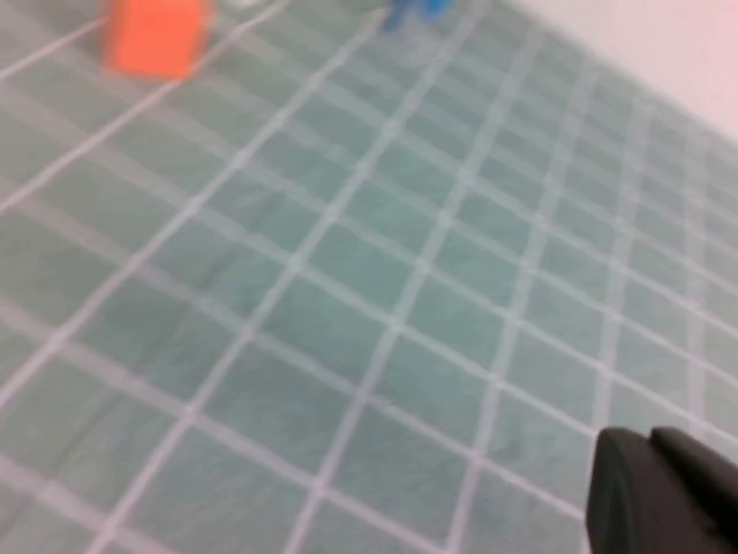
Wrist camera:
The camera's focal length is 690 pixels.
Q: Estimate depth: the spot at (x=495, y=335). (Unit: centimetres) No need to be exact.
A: 30
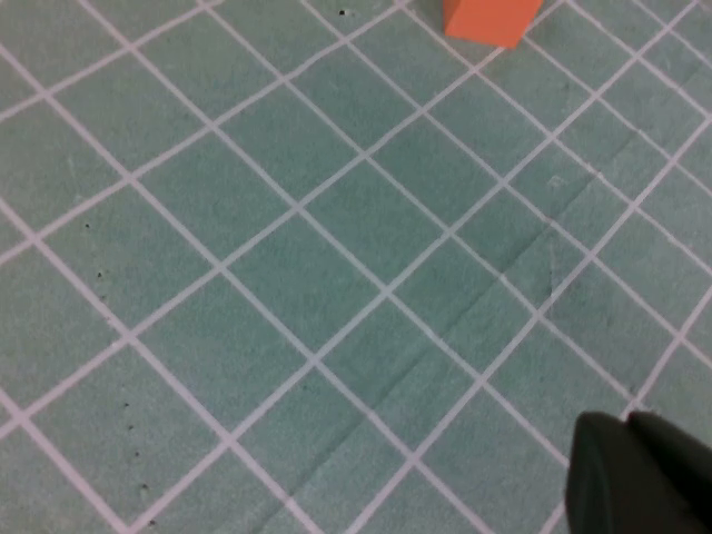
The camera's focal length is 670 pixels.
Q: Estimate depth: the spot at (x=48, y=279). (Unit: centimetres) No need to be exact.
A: 23
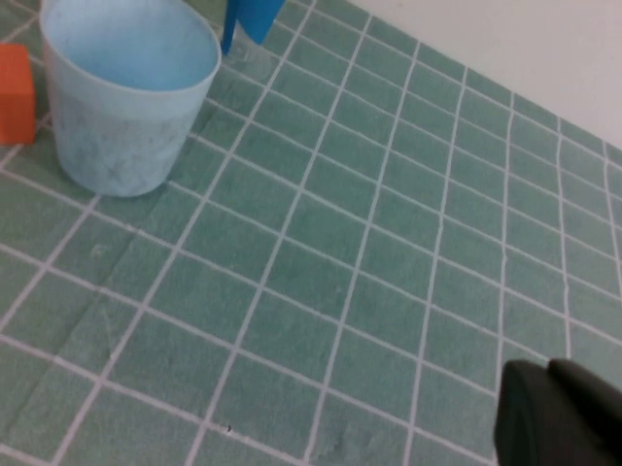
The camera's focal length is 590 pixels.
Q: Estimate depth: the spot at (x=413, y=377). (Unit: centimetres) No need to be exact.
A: 32
